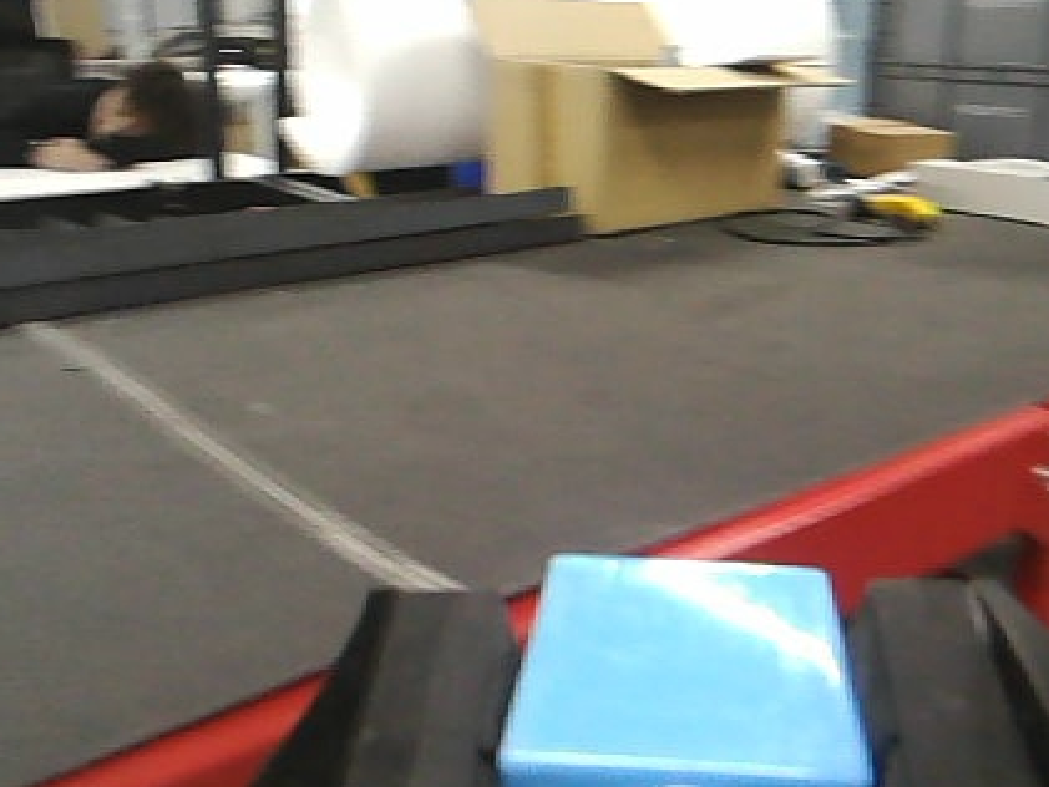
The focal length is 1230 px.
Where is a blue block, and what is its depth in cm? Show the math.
Location: (686, 760)
Endpoints: (499, 767), (870, 767)
Span in pixels = 870 - 499 = 371 px
Physical span ≈ 2.8 cm
Depth = focal length × physical span / span in pixels = 1230 × 2.8 / 371 = 9.3 cm
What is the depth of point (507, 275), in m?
1.500
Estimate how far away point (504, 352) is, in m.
1.171
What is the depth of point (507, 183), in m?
1.974
